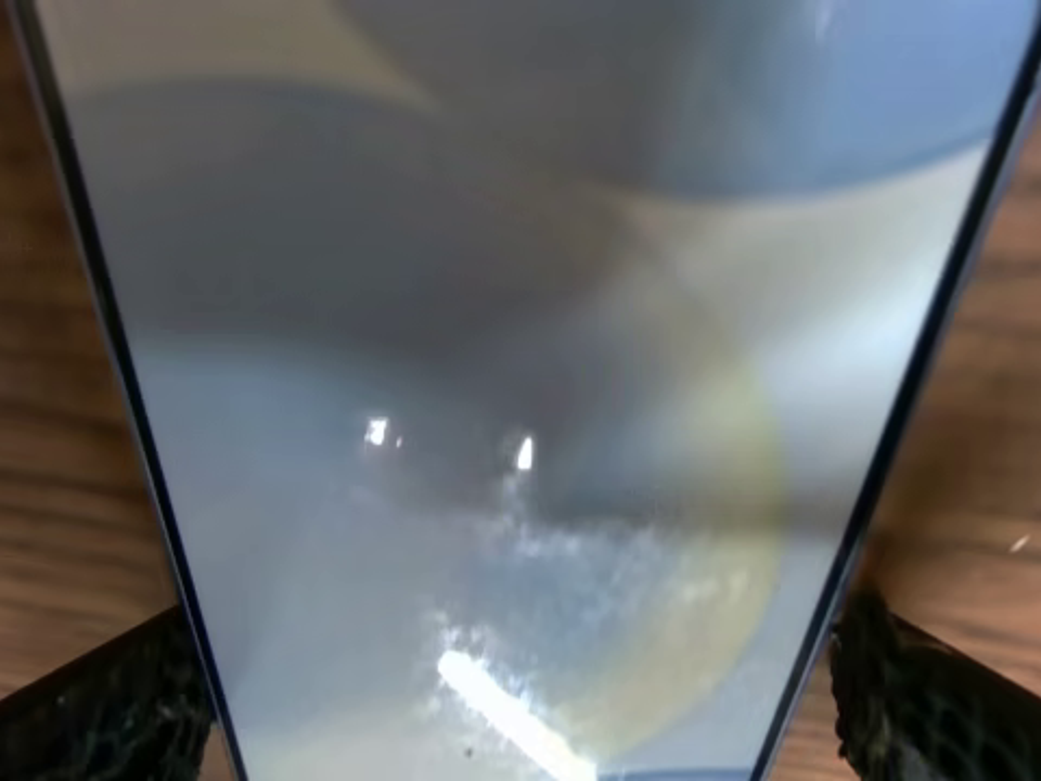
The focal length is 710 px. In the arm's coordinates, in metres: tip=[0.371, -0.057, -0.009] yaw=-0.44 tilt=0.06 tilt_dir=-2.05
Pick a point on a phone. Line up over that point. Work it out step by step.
Phone: at (530, 250)
Spot straight below the gripper: (532, 641)
Offset right in the picture ≈ 0.000 m
Offset up in the picture ≈ 0.055 m
Picture right, in the arm's axes = (cos(yaw), sin(yaw)) = (cos(-0.44), sin(-0.44)) = (0.905, -0.426)
Picture up, in the arm's axes = (-sin(yaw), cos(yaw)) = (0.426, 0.905)
Move = offset right × picture right + offset up × picture up = 0.000 × (0.905, -0.426) + 0.055 × (0.426, 0.905) = (0.023, 0.050) m
New position = tip + move = (0.371, -0.057) + (0.023, 0.050) = (0.394, -0.007) m
Distance to move = √(0.023² + 0.050²) = 0.055 m
Lined up already (within 0.02 m)? 0.055 ≥ 0.02, so no
